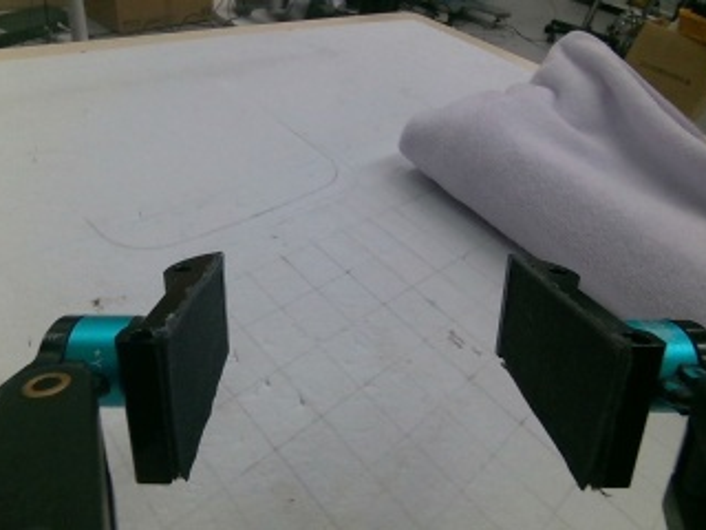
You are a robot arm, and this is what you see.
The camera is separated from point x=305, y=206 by 26 centimetres.
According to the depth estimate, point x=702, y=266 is 21 centimetres from the camera.
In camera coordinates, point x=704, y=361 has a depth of 8 centimetres.
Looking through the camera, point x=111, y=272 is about 19 centimetres away.
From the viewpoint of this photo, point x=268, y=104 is 34 centimetres away.
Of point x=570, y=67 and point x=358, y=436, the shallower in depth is point x=358, y=436.
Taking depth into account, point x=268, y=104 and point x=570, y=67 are 19 centimetres apart.
